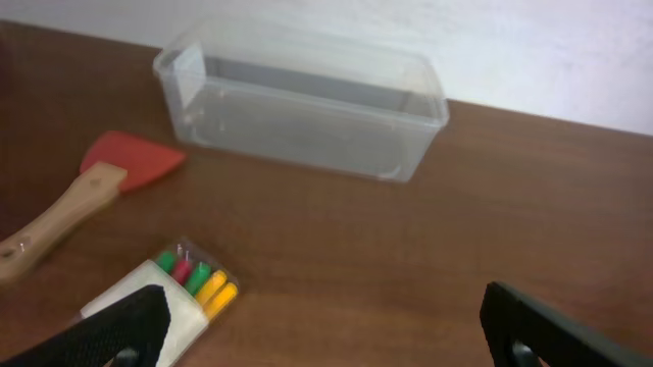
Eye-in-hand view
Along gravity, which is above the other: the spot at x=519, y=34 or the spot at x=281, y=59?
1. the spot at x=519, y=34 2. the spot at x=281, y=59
1.
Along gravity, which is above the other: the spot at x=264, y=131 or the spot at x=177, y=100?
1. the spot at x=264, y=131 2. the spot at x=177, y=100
2.
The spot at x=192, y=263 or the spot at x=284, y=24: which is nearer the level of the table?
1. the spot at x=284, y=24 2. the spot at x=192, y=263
2.
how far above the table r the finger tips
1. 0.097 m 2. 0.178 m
2.
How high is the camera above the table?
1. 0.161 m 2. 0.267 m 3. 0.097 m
2.
